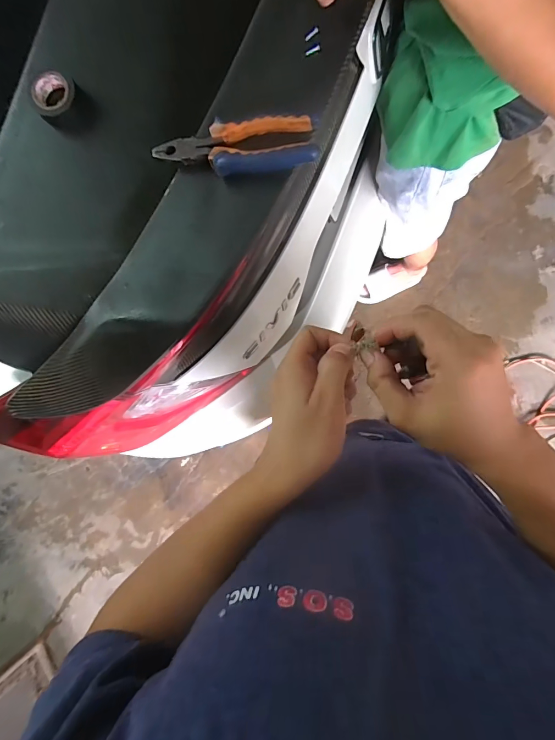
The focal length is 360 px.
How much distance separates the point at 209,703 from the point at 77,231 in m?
0.476

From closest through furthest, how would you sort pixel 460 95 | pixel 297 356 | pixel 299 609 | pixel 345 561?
pixel 299 609 → pixel 345 561 → pixel 297 356 → pixel 460 95

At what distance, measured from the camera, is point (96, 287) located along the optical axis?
445mm

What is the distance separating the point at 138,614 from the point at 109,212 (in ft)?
1.436

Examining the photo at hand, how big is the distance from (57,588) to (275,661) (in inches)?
66.89

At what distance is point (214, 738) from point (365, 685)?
72mm

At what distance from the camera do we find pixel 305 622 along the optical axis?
20.2 centimetres

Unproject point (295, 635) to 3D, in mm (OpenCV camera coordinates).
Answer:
(10, 143, 196)

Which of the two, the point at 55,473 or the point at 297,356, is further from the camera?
the point at 55,473

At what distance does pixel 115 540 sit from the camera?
4.741ft

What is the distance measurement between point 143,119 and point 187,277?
0.729 feet

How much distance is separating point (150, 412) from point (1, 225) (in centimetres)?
34.0

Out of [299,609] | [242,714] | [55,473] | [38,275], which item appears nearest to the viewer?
[242,714]

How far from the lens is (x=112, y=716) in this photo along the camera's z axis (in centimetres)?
20.2

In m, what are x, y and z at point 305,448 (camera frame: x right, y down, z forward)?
(0.021, 0.061, 0.281)

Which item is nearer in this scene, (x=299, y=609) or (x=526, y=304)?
(x=299, y=609)

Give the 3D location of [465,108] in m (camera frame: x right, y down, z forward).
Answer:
(0.265, -0.368, 0.512)

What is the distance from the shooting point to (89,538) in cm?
148.1

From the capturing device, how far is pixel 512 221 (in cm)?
135.6

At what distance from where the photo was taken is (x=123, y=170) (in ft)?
1.489

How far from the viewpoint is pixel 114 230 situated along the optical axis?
454 millimetres

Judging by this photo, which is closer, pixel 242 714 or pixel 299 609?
pixel 242 714

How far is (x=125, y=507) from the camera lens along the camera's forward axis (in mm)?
1464
